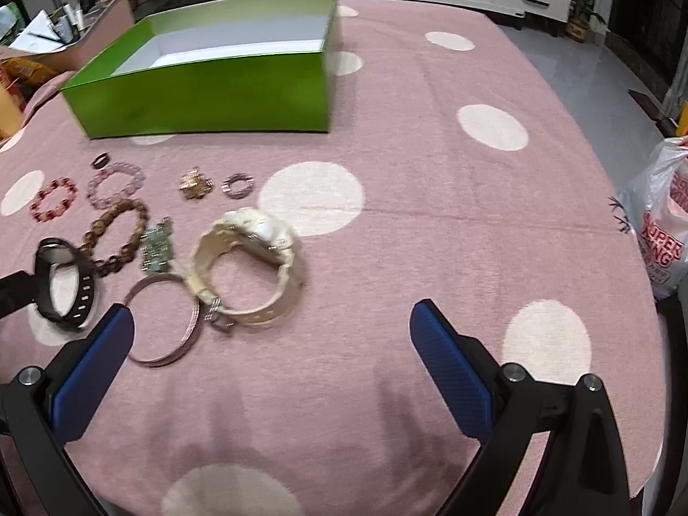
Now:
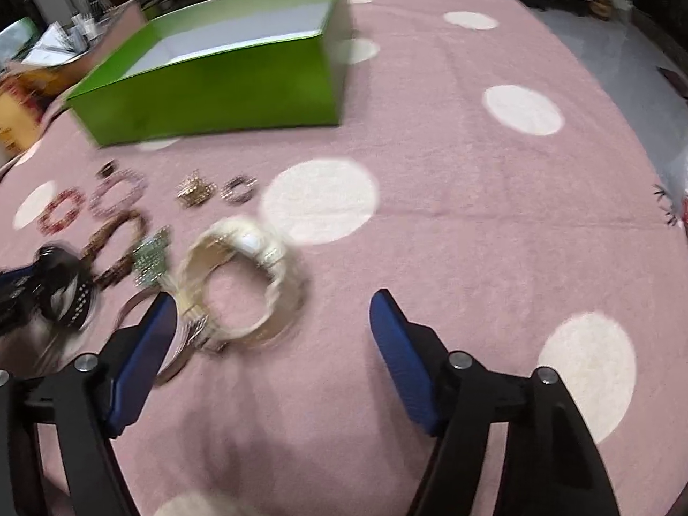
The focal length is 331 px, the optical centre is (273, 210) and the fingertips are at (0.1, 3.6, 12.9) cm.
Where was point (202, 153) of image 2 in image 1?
[198, 150]
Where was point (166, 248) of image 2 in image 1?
[169, 237]
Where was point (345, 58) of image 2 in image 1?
[334, 69]
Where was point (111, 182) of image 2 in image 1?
[107, 173]
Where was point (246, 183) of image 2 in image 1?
[245, 179]
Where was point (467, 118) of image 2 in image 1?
[443, 132]
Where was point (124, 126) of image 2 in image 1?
[117, 119]
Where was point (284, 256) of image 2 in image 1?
[292, 244]
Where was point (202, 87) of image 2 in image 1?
[199, 89]
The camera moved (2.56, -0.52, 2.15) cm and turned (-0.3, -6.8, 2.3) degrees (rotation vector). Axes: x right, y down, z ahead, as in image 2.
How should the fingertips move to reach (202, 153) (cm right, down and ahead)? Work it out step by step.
In image 1: (198, 150)
Lens distortion: small
Without the rotation = (198, 150) rotated by (0.3, 6.8, -2.3) degrees = (236, 152)
Parallax in x = 236 - 202 = 34 px
Pixels from centre = 236 - 273 = -37 px
Depth = (focal length × move right - pixels from centre × move ahead) / parallax = (331 × 2.56 - (-37) × 2.15) / 34 = (847.36 - (-79.55)) / 34 = 926.91 / 34 = 27.3 cm
Right of the camera ≈ -6.0 cm
Down from the camera ≈ -4.8 cm
From the fingertips = (right, down, depth) - fingertips = (-6.0, -4.8, 27.3) - (0.1, 3.6, 12.9) = (-6.1, -8.4, 14.4) cm
If I closed now, would that point be between the fingertips? no
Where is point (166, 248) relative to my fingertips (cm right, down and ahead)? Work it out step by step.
In image 1: (169, 237)
Lens distortion: small
Without the rotation = (169, 237) rotated by (0.3, 6.8, -2.3) degrees = (212, 238)
Parallax in x = 212 - 166 = 46 px
Pixels from centre = 212 - 273 = -61 px
Depth = (focal length × move right - pixels from centre × move ahead) / parallax = (331 × 2.56 - (-61) × 2.15) / 46 = (847.36 - (-131.15)) / 46 = 978.51 / 46 = 21.3 cm
Right of the camera ≈ -7.2 cm
Down from the camera ≈ 2.6 cm
From the fingertips = (right, down, depth) - fingertips = (-7.2, 2.6, 21.3) - (0.1, 3.6, 12.9) = (-7.3, -1.0, 8.4) cm
If I closed now, would that point be between the fingertips? no
